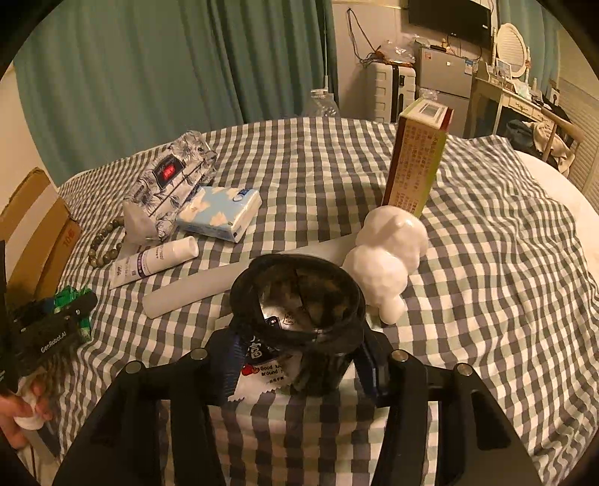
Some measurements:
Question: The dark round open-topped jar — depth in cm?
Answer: 12.8 centimeters

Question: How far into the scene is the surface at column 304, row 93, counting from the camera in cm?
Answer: 153.1 centimeters

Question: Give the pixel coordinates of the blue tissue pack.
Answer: column 221, row 213

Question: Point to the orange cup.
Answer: Orange cup not visible

